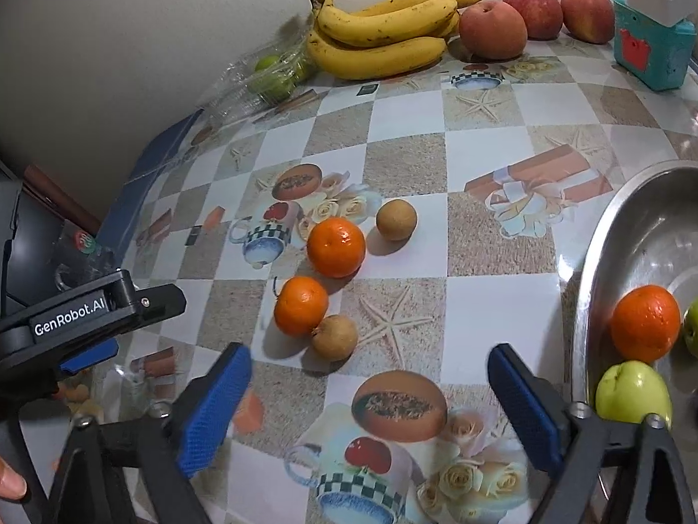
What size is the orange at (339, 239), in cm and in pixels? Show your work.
Physical span ≈ 3.6 cm
Endpoints: (322, 274), (349, 221)
Span in the image = sqrt((349 - 322)^2 + (274 - 221)^2) = 59 px
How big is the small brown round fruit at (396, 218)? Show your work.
Physical span ≈ 2.5 cm
Endpoints: (396, 199), (396, 240)
Span in the image = 240 - 199 = 41 px
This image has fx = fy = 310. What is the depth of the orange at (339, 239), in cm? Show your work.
Depth = focal length * physical span / span in the image = 310 * 3.6 / 59 = 18.9 cm
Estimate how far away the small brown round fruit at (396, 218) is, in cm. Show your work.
Depth = focal length * physical span / span in the image = 310 * 2.5 / 41 = 18.9 cm
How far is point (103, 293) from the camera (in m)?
0.088
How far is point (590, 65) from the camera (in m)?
0.203
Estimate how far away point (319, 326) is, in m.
0.167
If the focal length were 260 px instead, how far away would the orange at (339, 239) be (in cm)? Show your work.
Depth = focal length * physical span / span in the image = 260 * 3.6 / 59 = 15.9 cm
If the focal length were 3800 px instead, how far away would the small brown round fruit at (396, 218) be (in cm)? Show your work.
Depth = focal length * physical span / span in the image = 3800 * 2.5 / 41 = 231.7 cm
